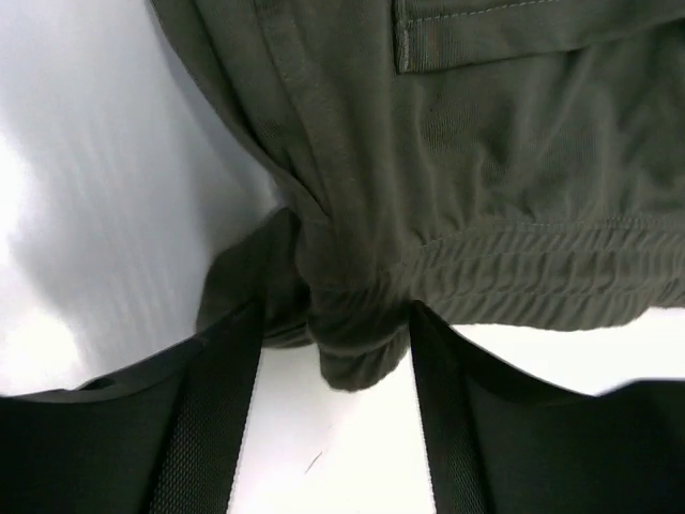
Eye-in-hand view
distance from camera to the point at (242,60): 10 cm
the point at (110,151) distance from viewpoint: 12 cm
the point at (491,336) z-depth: 24 cm
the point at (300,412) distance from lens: 21 cm
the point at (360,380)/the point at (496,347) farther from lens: the point at (496,347)
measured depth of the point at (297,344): 16 cm
